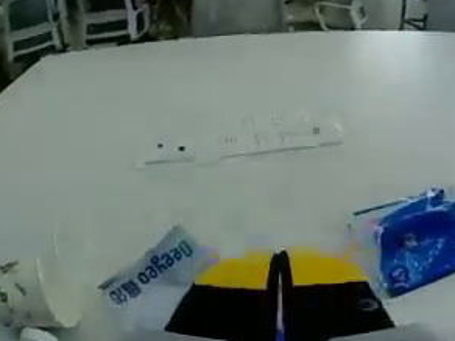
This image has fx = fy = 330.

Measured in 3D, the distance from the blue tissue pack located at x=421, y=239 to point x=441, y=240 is 0.9 inches.
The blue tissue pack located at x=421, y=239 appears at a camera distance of 10.9 inches.
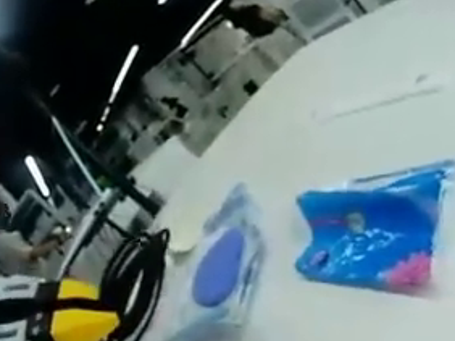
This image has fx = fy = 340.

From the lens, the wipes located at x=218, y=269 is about 14.9 inches away.
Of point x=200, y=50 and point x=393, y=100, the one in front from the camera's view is point x=393, y=100.
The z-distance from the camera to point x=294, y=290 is 10.5 inches.
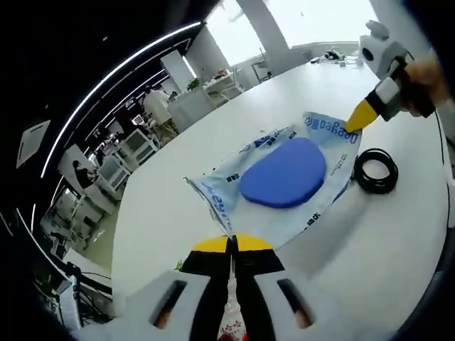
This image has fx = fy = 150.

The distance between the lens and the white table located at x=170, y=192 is 18.1 inches.
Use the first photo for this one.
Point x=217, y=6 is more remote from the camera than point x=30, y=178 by 39.8 inches.
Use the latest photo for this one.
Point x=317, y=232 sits 7.5 inches from the camera.
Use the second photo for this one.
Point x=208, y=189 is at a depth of 27.2 inches.
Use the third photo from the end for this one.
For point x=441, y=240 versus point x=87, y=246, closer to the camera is point x=441, y=240.
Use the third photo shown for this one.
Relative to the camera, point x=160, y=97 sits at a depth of 84.4 inches.
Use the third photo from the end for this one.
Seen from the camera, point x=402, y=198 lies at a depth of 13.4 inches.
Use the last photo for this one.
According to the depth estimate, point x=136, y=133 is 80.1 inches from the camera.
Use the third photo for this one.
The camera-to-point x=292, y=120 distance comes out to 17.4 inches.
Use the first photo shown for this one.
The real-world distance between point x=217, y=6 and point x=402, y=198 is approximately 54.5 inches.
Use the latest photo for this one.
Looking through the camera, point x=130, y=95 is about 168.9 inches away.
